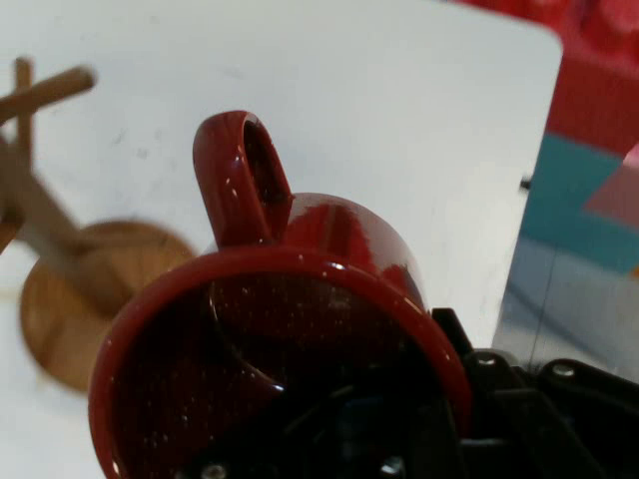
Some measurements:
Q: depth of the spot at x=163, y=215
Round it.
A: ~53 centimetres
Q: Report the depth value at the spot at x=487, y=199. Round it.
A: ~55 centimetres
Q: By what amount is the spot at x=534, y=339 deeper than the spot at x=150, y=125? Round it.
A: ~77 centimetres
